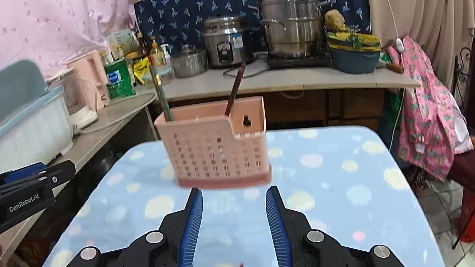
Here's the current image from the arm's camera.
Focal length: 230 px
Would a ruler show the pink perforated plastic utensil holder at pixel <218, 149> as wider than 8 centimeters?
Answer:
Yes.
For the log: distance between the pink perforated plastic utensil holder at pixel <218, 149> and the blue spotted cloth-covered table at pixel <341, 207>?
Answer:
Approximately 22.9 centimeters.
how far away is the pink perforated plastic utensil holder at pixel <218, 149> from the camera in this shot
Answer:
Approximately 38.1 centimeters.
